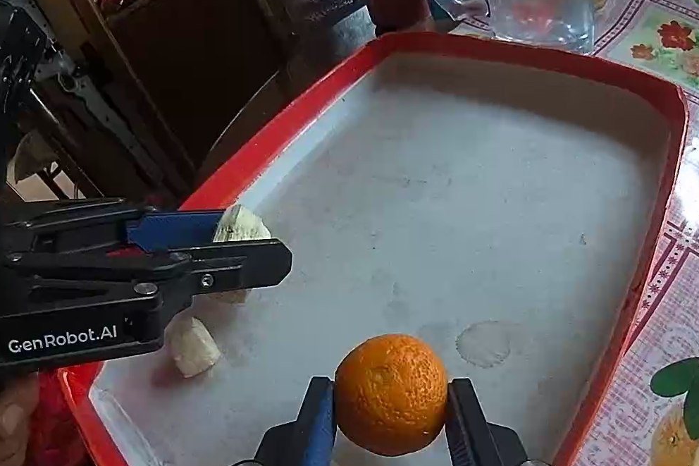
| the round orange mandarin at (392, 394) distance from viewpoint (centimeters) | 11.1 |
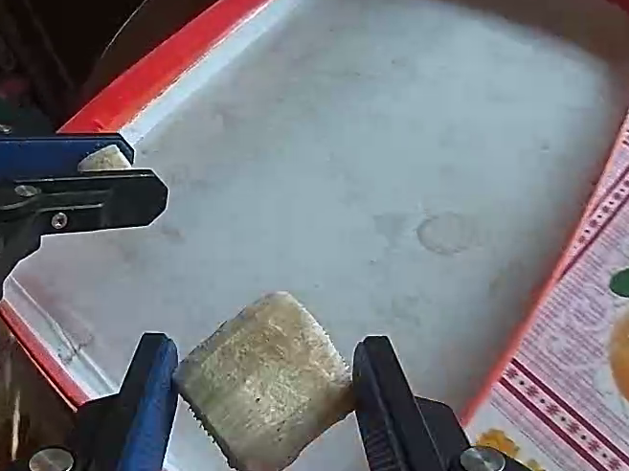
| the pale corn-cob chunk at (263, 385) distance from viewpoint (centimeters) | 10.8 |
